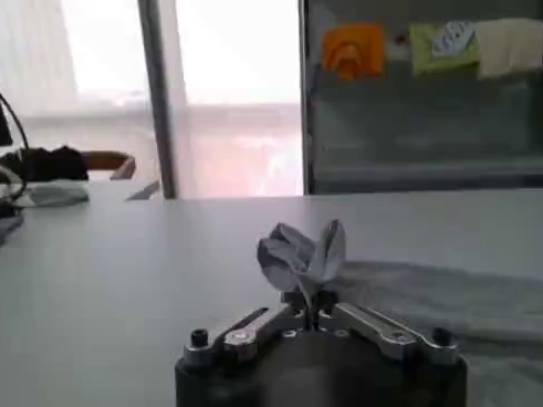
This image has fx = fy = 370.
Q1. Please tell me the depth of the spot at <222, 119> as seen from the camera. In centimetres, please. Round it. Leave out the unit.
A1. 174

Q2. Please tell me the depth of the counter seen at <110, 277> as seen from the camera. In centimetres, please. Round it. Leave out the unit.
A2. 38

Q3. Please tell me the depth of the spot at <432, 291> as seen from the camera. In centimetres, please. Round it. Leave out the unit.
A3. 30

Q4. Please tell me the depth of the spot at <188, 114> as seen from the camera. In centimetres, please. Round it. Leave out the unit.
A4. 176

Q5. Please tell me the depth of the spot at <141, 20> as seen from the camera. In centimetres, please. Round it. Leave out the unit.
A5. 166

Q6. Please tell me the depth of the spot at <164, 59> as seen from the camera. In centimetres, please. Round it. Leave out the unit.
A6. 171

